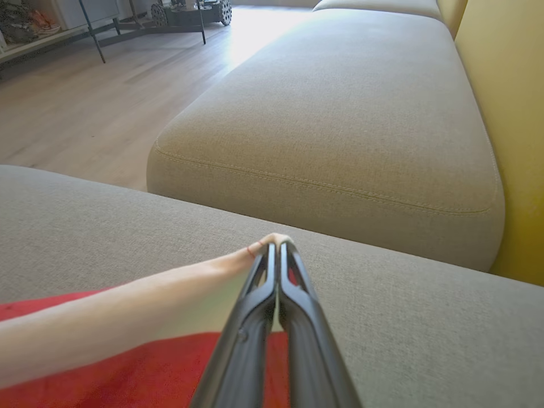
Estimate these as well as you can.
### Give me the depth of the point at 69,104.
A. 5 ft B. 10 ft
A

### depth check: the point at 76,88 vs the point at 225,149, which is farther
A. the point at 225,149 B. the point at 76,88
B

### From where this photo was taken, how far away is the point at 123,103?
A. 7 ft B. 5 ft
B

### Any idea how far the point at 69,104 is from the point at 123,103? Answer in feet. No need to be exact.
1 ft

### Depth reading at the point at 37,81?
A. 11 ft B. 6 ft
B

### Need the farther of the point at 382,212 and the point at 98,62 from the camera.
A. the point at 98,62 B. the point at 382,212
A

### How far from the point at 225,149 is the point at 37,81?
A. 6 ft B. 23 ft C. 42 ft D. 12 ft
A

### Tell me the distance between the point at 382,212 and the point at 98,62.
A. 2 ft B. 4 ft C. 7 ft
C

